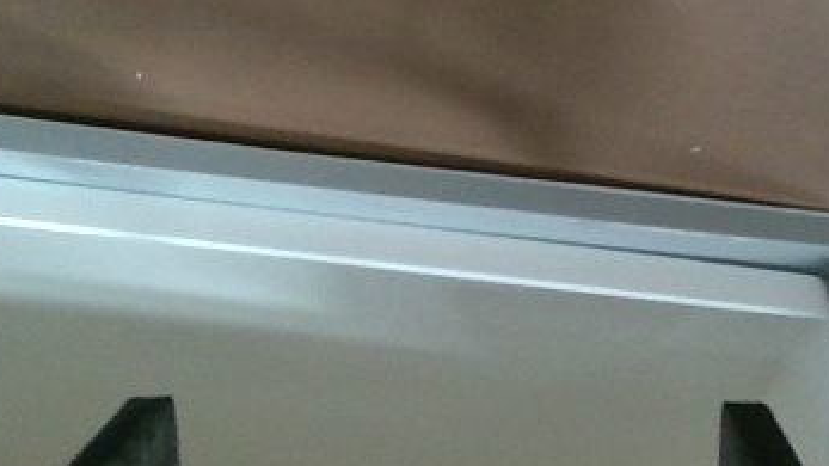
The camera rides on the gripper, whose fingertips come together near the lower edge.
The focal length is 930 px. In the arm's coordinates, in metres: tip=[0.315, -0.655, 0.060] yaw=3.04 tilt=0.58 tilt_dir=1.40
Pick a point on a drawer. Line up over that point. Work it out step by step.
Drawer: at (450, 309)
Going straight down, the gripper lands at: (448, 453)
Gap right in the picture: about -0.004 m
Gap up in the picture: about -0.018 m (measured in the arm's xy plane; from this camera angle, the point appears above the landing spot)
Picture right, in the arm's axes = (cos(yaw), sin(yaw)) = (cos(3.04), sin(3.04)) = (-0.995, 0.101)
Picture up, in the arm's axes = (-sin(yaw), cos(yaw)) = (-0.101, -0.995)
Move = gap right * picture right + gap up * picture up = -0.004 * (-0.995, 0.101) + (-0.018) * (-0.101, -0.995) = (0.006, 0.018) m
Goal = tip + move = (0.315, -0.655) + (0.006, 0.018) = (0.321, -0.637) m
Length of the move = sqrt(0.006^2 + 0.018^2) = 0.019 m
Lined up to begin with (within 0.02 m)? 0.019 < 0.02, so yes
